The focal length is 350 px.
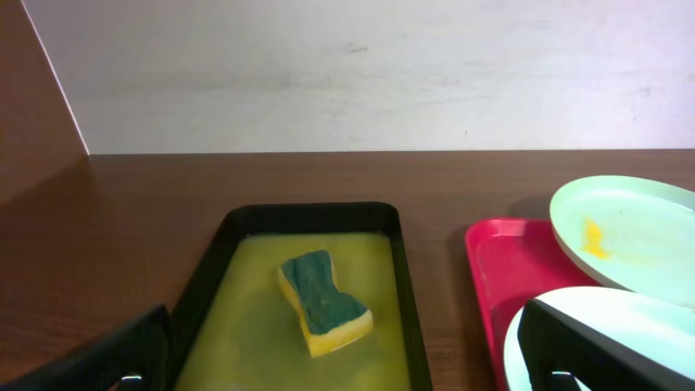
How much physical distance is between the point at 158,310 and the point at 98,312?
307 millimetres

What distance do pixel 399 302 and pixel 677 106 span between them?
591mm

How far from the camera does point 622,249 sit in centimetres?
35.5

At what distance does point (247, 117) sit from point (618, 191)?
21.70 inches

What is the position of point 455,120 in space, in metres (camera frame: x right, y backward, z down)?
(0.180, -0.593, -0.129)

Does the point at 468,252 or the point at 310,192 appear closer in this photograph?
the point at 468,252

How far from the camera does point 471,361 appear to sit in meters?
0.266

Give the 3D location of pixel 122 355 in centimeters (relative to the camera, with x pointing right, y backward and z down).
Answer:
(-4.8, -7.4, 3.4)

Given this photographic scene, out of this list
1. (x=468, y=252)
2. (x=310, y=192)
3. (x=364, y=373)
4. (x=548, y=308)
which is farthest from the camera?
(x=310, y=192)

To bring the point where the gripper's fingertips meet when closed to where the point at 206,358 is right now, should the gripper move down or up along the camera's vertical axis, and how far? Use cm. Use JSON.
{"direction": "down", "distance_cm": 9.2}

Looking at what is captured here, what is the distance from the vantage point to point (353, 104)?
59.1 cm

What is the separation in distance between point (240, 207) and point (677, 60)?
0.666 meters

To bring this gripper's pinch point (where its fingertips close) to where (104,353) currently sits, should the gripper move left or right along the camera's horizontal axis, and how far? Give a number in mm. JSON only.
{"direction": "left", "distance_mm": 48}

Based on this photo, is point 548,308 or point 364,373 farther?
point 364,373

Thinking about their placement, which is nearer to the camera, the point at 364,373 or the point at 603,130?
the point at 364,373

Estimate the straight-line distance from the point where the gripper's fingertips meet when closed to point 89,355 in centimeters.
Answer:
5.6

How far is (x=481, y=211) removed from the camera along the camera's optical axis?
444 millimetres

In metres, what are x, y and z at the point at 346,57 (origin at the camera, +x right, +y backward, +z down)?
(-0.003, -0.553, -0.219)

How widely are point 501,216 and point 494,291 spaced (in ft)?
0.446

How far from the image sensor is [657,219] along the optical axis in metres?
0.385

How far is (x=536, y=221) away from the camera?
0.394m

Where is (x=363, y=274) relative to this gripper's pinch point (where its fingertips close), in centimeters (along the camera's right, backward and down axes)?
(1.5, -25.3, 4.3)

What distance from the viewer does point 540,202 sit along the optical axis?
45.6 cm

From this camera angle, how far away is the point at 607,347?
0.067 meters

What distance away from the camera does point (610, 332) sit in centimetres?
27.9

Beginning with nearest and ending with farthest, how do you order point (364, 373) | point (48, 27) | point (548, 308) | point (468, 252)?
1. point (548, 308)
2. point (364, 373)
3. point (468, 252)
4. point (48, 27)

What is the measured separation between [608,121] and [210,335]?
26.00 inches
